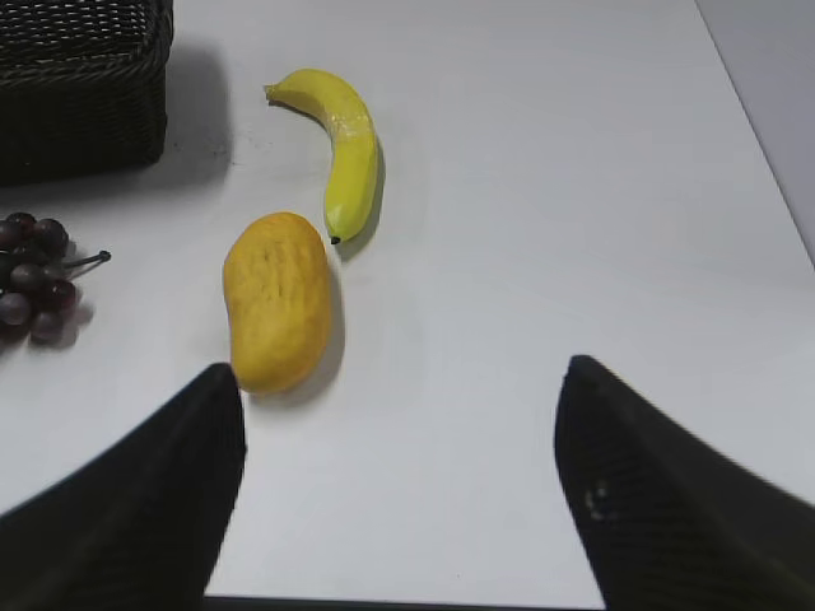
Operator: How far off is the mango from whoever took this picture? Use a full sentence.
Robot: The distance from the camera to the mango comes out to 34.9 cm.
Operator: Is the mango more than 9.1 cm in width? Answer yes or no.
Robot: No
